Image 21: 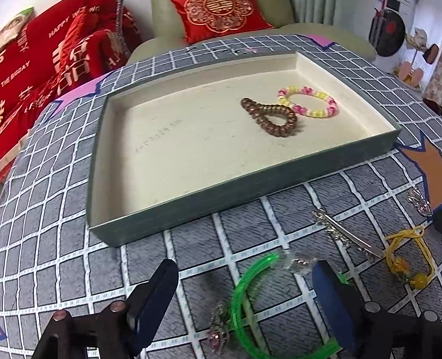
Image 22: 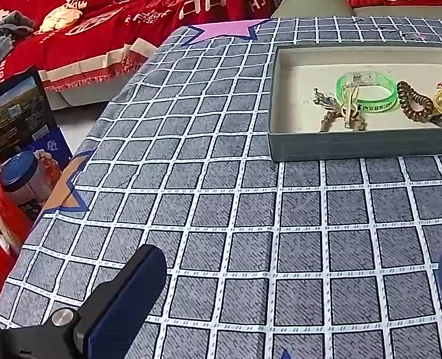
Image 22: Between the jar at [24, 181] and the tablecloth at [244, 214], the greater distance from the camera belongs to the jar.
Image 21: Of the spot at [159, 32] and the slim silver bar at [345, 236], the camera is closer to the slim silver bar at [345, 236].
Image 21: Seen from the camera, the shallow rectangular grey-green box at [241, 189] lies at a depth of 150 millimeters.
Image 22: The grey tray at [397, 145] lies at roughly 277 millimeters from the camera.
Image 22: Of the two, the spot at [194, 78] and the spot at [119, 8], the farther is the spot at [119, 8].
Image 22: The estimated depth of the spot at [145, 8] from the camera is 1170 millimeters.
